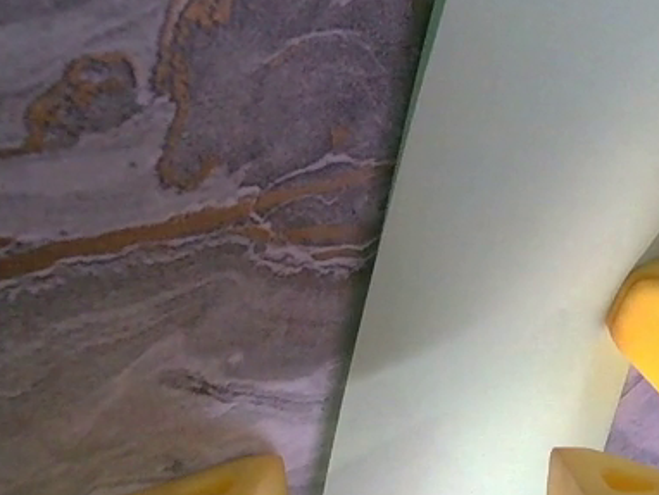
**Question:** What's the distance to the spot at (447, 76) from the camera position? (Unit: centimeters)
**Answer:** 8.2 centimeters

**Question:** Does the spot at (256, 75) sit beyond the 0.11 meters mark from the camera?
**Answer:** No

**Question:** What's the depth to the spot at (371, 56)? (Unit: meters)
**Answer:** 0.074 meters

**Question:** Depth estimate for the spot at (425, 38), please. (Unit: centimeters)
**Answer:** 7.8 centimeters

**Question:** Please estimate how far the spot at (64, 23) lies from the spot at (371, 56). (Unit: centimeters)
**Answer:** 3.2 centimeters

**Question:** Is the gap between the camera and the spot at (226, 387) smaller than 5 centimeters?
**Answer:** No

